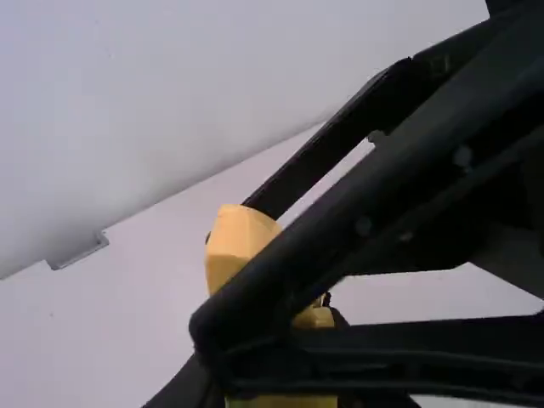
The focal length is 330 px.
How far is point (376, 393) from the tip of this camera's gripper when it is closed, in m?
0.042

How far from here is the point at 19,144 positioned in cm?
34.7

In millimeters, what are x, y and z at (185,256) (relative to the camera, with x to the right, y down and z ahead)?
(-112, 58, 396)

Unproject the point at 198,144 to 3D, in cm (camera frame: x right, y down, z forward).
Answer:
(-12.5, -9.7, 51.2)

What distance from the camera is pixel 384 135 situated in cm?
9.9

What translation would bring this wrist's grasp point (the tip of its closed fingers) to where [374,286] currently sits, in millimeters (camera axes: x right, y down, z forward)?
(103, 52, 267)

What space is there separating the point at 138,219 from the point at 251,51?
11.88 inches

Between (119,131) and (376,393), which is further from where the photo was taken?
(119,131)

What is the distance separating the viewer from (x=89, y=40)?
35.2 centimetres

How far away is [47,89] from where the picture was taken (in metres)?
0.343

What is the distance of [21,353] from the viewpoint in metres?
0.299

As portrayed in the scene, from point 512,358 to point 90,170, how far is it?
17.97 inches

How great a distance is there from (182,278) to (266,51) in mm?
377

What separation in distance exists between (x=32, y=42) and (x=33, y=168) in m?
0.131

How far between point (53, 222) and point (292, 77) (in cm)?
43.9

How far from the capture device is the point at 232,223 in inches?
2.93

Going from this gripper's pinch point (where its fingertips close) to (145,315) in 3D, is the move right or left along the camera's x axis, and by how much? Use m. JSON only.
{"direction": "left", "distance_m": 0.134}

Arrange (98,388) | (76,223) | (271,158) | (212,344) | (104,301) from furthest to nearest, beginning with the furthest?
(271,158), (76,223), (104,301), (98,388), (212,344)

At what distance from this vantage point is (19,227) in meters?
0.379

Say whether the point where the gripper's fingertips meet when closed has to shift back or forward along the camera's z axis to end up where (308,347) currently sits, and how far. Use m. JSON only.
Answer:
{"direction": "back", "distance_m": 0.040}

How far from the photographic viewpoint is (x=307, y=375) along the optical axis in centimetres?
5.9

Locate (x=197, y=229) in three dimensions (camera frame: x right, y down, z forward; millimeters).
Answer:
(-107, 28, 434)

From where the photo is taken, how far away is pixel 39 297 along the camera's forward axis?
1.142 feet

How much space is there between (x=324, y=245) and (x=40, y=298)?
0.406m

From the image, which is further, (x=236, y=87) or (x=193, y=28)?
(x=236, y=87)

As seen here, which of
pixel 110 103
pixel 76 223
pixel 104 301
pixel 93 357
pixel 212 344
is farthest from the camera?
pixel 76 223

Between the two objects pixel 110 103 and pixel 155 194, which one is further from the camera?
pixel 155 194
